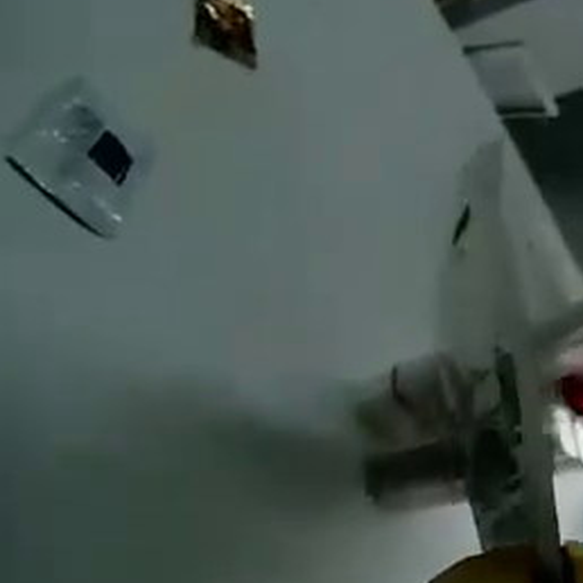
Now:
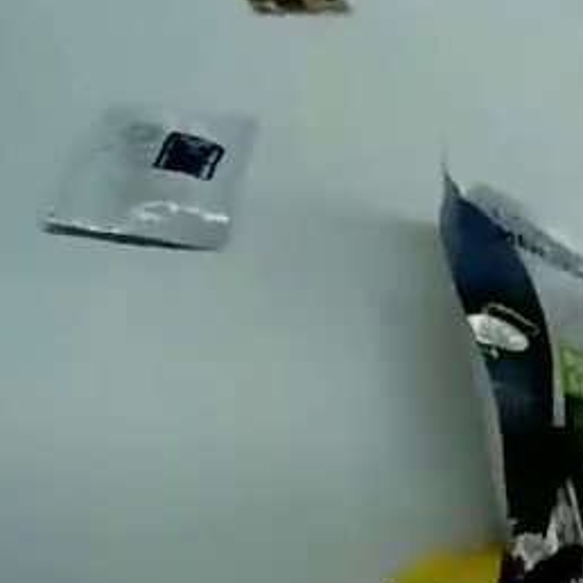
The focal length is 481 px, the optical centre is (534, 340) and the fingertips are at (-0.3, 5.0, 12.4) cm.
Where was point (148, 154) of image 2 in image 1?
[85, 140]
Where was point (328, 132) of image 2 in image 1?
[200, 177]
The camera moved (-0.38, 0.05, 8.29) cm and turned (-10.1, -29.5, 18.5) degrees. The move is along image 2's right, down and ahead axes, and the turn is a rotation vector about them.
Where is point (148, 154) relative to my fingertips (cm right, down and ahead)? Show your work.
In image 1: (85, 140)
Lens distortion: too large to triangulate
Depth by eye ≈ 11.2 cm
Right of the camera ≈ -12.9 cm
Down from the camera ≈ -6.2 cm
From the fingertips = (right, down, depth) - fingertips = (-12.9, -6.2, 11.2) - (-0.3, 5.0, 12.4) = (-12.6, -11.2, -1.2) cm
Is that point where the fingertips would close? no
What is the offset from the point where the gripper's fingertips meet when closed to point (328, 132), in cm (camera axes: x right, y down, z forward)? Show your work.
In image 1: (200, 177)
Lens distortion: too large to triangulate
Depth by eye ≈ 16.2 cm
Right of the camera ≈ -8.0 cm
Down from the camera ≈ -8.1 cm
From the fingertips = (right, down, depth) - fingertips = (-8.0, -8.1, 16.2) - (-0.3, 5.0, 12.4) = (-7.7, -13.1, 3.8) cm
Is that point where the fingertips would close? no
